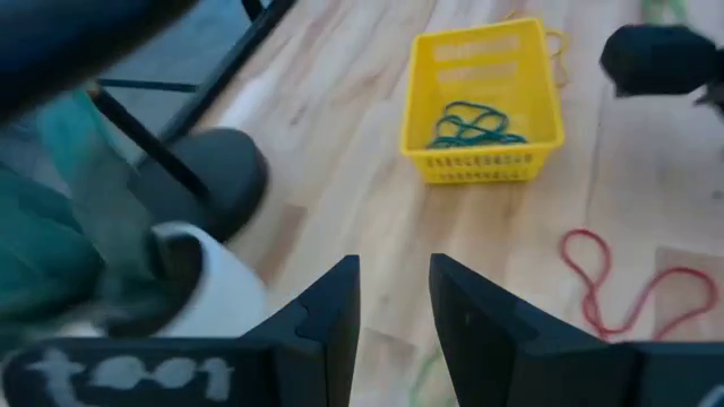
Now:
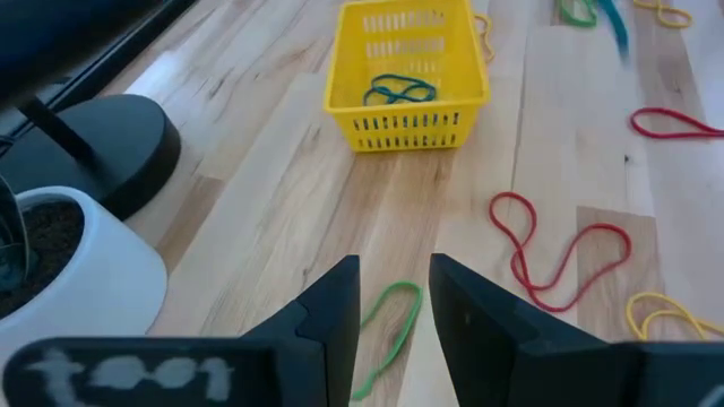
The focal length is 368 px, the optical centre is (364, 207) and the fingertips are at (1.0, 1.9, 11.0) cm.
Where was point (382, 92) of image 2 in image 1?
[454, 121]
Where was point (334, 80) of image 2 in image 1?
[409, 120]
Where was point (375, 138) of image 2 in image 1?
[447, 173]
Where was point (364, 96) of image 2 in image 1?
[436, 124]
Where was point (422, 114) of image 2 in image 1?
[494, 155]
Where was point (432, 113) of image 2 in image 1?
[504, 154]
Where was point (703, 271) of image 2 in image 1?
out of view
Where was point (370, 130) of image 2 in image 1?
[443, 167]
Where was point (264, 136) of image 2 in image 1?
[342, 164]
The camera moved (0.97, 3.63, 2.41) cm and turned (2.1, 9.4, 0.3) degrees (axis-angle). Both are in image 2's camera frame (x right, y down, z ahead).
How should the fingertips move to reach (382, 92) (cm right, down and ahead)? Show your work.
Match in image 1: (454, 121)
Lens distortion: small
Without the rotation = (454, 121) rotated by (-2.1, -9.4, -0.3) degrees = (391, 137)
Parallax in y = 137 - 92 = 45 px
Pixels from centre = 137 - 207 = -70 px
Depth = (focal length * move down - pixels from centre * move ahead) / parallax = (368 * 3.63 - (-70) * 2.41) / 45 = (1335.84 - (-168.7)) / 45 = 1504.54 / 45 = 33.4 cm
Right of the camera = (x - centre x) * depth / focal length = (382 - 364) * 33.4 / 368 = 1.6 cm
Down from the camera = (y - centre y) * depth / focal length = (92 - 207) * 33.4 / 368 = -10.4 cm
Offset = (right, down, depth) - fingertips = (1.6, -10.4, 33.4) - (1.0, 1.9, 11.0) = (0.6, -12.3, 22.4) cm
If I closed now, would that point be between the fingertips? no
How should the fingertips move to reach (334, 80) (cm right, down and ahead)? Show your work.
Match in image 1: (409, 120)
Lens distortion: small
Without the rotation = (409, 120) rotated by (-2.1, -9.4, -0.3) degrees = (348, 135)
Parallax in y = 135 - 80 = 55 px
Pixels from centre = 135 - 207 = -72 px
Depth = (focal length * move down - pixels from centre * move ahead) / parallax = (368 * 3.63 - (-72) * 2.41) / 55 = (1335.84 - (-173.52)) / 55 = 1509.36 / 55 = 27.4 cm
Right of the camera = (x - centre x) * depth / focal length = (334 - 364) * 27.4 / 368 = -2.2 cm
Down from the camera = (y - centre y) * depth / focal length = (80 - 207) * 27.4 / 368 = -9.5 cm
Offset = (right, down, depth) - fingertips = (-2.2, -9.5, 27.4) - (1.0, 1.9, 11.0) = (-3.2, -11.4, 16.4) cm
If I closed now, would that point be between the fingertips? no
